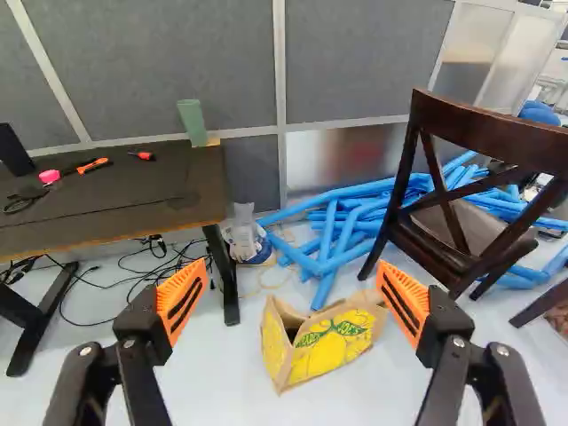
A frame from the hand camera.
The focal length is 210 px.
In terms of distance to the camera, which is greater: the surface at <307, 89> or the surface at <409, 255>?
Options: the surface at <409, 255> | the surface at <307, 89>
the surface at <307, 89>
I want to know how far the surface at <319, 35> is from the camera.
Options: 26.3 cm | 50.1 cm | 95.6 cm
95.6 cm
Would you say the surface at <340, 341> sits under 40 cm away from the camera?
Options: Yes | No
No
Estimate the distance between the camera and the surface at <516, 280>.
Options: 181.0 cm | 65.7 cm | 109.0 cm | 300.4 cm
109.0 cm
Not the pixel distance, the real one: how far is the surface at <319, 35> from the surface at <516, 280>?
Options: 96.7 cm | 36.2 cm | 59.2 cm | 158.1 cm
158.1 cm
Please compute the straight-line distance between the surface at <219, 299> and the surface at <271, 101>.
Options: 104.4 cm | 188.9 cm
104.4 cm
